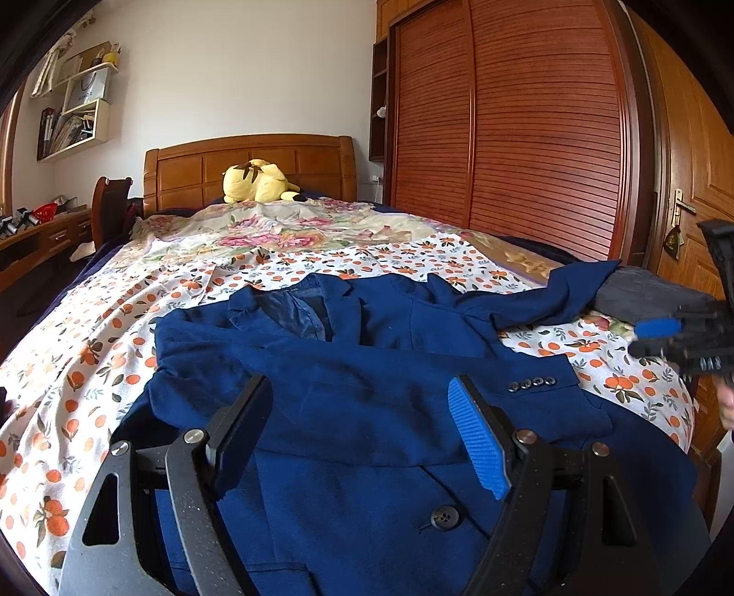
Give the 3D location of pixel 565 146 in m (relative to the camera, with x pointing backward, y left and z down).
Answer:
(-0.613, -0.655, -0.518)

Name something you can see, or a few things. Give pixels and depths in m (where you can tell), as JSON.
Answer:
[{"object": "navy blue suit jacket", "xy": [367, 404], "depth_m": 0.250}, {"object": "slatted wardrobe", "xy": [505, 138], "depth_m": 0.826}, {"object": "desk", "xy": [41, 239]}, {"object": "wooden headboard", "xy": [218, 167], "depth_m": 1.435}]

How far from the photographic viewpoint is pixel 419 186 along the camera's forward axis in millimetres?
1415

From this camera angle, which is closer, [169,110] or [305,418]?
[305,418]

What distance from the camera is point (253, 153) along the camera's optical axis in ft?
4.958

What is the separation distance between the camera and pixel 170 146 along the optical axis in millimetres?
1257

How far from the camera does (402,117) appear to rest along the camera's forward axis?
1397mm

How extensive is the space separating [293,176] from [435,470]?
1.848 metres

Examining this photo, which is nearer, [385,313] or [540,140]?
[385,313]

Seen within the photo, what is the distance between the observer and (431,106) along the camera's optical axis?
3.759 ft

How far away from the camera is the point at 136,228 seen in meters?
1.026

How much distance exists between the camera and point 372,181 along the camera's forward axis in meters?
2.014

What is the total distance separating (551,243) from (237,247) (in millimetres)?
1018

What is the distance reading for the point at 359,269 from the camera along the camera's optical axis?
0.625 metres

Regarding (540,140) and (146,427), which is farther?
(540,140)

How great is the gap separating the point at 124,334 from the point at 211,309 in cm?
16.0

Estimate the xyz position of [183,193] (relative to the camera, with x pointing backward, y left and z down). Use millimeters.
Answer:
(-1374, 1075, -701)

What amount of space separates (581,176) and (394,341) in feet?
2.672
